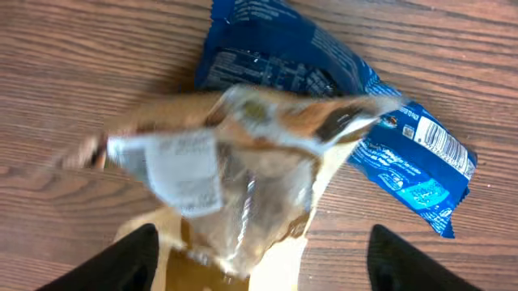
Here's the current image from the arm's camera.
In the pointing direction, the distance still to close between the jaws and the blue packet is 5 cm.
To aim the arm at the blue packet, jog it 1 cm right and 6 cm up.
